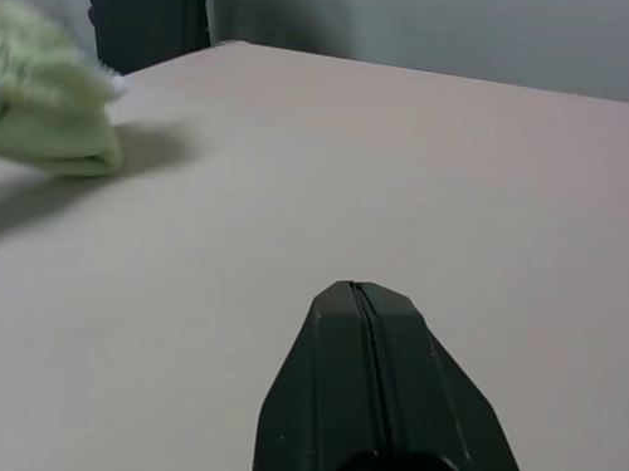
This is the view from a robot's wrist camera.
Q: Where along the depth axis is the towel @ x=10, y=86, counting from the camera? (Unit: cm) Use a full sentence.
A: The camera is separated from the towel @ x=10, y=86 by 32.5 centimeters.
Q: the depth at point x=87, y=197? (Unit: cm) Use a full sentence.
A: Point x=87, y=197 is at a depth of 38.7 centimeters.
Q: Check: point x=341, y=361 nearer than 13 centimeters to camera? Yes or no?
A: Yes.
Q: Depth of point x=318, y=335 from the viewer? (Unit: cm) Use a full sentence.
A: Looking through the camera, point x=318, y=335 is about 7.2 centimeters away.
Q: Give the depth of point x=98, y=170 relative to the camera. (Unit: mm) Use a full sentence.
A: The range from the camera to point x=98, y=170 is 403 millimeters.
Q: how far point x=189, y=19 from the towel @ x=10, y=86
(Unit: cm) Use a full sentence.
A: From point x=189, y=19 to the towel @ x=10, y=86 it is 58.3 centimeters.
